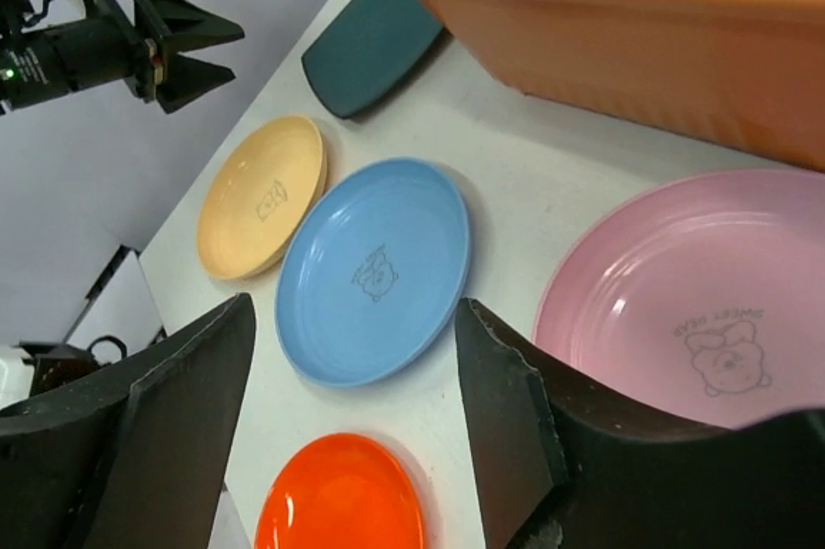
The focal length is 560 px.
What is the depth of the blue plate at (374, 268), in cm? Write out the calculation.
True size ≈ 19.6 cm
Edge pixels: (319, 383), (428, 165)
Size in the image = √((428 - 319)² + (383 - 165)²) = 244 px
Distance = focal length × true size / size in the image = 560 × 19.6 / 244 = 45.0 cm
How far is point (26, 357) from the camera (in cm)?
48.4
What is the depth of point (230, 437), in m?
0.125
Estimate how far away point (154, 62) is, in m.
0.483
